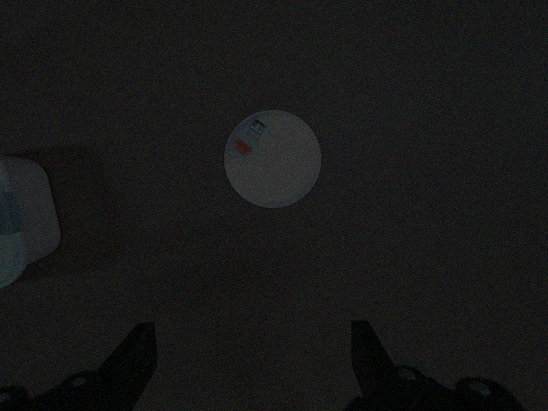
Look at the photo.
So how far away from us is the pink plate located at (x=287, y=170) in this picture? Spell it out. twenty-five inches
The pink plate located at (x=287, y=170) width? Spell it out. seven inches
